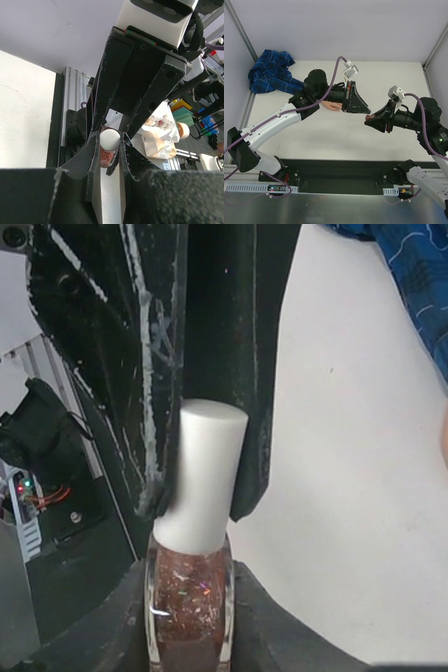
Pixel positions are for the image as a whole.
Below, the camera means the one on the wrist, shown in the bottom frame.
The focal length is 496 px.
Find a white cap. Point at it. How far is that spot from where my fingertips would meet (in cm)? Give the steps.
Where the fingertips would meet: pixel (192, 573), depth ≈ 14.9 cm
White cap: pixel (208, 471), depth ≈ 9.4 cm
Forward = object depth - fingertip depth = 9.4 - 14.9 = -5.5 cm
Right of the fingertips ≈ 0.4 cm
Down from the fingertips ≈ -2.6 cm
Straight-line distance = √(forward² + right² + down²) = √((-5.5)² + 0.4² + (-2.6)²) = 6.1 cm
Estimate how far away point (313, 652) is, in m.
0.081
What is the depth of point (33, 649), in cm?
53.0
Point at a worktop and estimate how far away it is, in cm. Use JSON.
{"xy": [385, 396], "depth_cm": 55.3}
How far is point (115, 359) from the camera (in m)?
0.108
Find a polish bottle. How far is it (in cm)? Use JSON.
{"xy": [193, 629], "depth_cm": 10.6}
